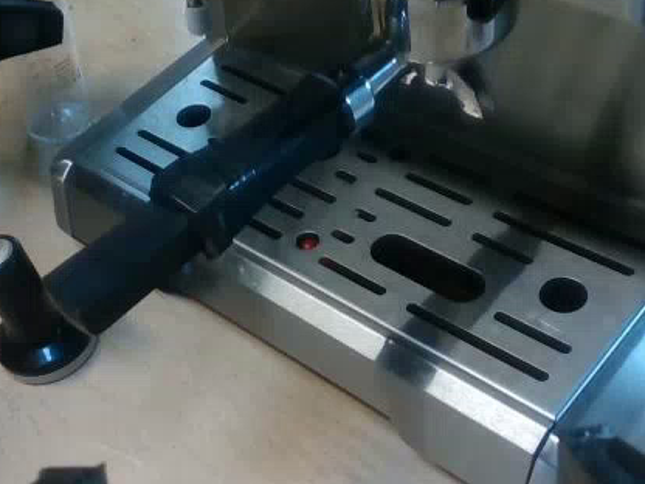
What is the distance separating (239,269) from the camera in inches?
16.86

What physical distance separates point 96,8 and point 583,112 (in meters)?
0.412

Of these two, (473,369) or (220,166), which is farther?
(473,369)

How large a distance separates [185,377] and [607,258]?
202 millimetres

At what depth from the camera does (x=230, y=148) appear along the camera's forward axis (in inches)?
12.36

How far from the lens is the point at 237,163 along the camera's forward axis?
31.0cm

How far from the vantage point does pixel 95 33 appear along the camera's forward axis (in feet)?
2.199

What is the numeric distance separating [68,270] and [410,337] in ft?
0.483

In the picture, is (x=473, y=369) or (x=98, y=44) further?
(x=98, y=44)

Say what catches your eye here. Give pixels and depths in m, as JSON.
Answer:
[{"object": "holder", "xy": [380, 69], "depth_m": 0.339}, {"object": "tamper", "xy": [33, 320], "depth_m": 0.453}]

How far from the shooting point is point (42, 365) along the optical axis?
0.459 metres

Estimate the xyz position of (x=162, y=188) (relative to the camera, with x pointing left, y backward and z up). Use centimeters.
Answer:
(5.1, -30.4, 1.7)

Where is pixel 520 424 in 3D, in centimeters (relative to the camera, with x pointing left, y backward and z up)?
(-7.3, -34.8, -6.7)

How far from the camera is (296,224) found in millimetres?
434

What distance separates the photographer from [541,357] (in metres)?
0.364

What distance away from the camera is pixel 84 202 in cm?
48.6

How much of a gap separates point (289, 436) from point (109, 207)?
0.485ft

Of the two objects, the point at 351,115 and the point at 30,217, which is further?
the point at 30,217
